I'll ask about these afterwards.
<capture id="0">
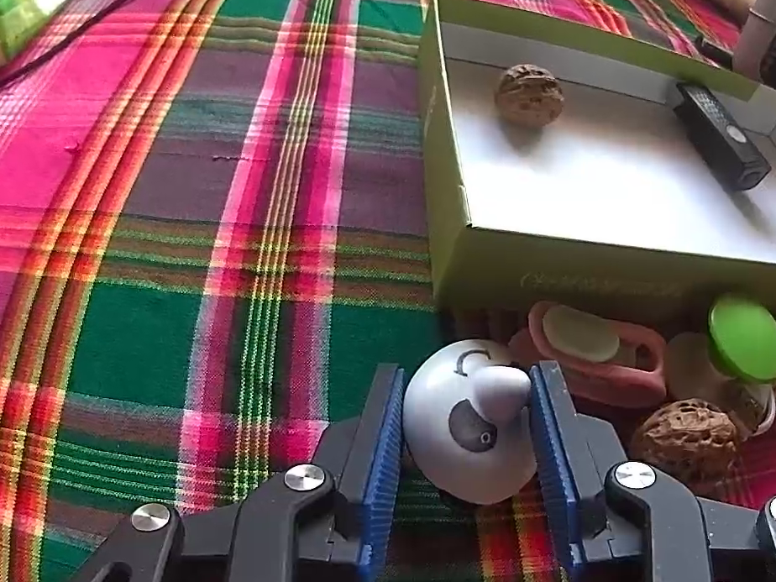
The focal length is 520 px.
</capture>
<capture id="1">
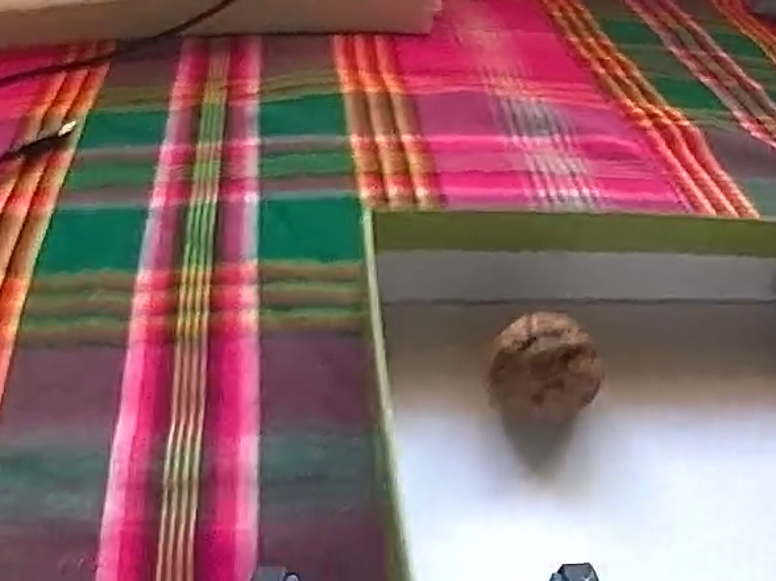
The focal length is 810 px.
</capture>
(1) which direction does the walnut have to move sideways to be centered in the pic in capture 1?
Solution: Left.
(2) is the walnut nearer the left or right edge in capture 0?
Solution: Right.
